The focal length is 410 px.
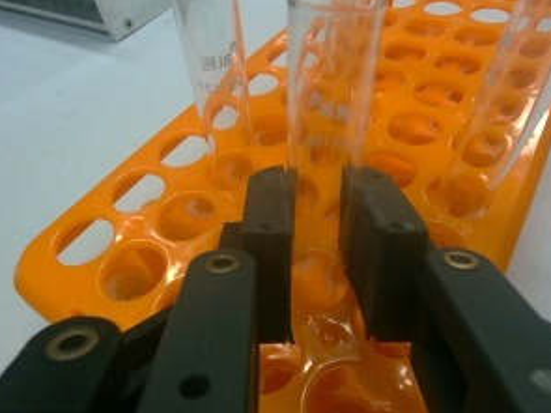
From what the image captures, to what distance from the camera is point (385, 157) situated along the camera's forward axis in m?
0.13

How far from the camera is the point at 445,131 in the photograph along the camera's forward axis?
13.3 centimetres

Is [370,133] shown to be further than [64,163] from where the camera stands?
No

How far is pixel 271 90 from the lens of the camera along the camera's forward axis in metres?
0.16

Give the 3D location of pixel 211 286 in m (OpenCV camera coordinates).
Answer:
(-0.010, 0.013, 0.067)

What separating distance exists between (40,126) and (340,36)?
248mm

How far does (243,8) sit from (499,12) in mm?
208

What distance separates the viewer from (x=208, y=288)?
0.07m

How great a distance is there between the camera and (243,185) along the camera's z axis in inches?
5.16

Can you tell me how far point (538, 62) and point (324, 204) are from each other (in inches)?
2.11

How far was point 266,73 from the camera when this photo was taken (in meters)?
0.17

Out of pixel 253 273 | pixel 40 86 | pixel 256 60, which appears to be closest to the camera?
pixel 253 273

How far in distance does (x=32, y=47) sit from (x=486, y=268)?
1.238ft

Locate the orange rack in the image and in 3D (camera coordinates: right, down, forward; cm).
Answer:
(126, 234), at (-4.5, 0.8, 12.3)

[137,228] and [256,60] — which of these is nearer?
[137,228]

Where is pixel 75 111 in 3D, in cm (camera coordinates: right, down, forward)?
(-12.8, -6.1, 26.3)

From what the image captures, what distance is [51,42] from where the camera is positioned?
1.096 ft

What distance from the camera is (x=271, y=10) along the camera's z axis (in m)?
0.32
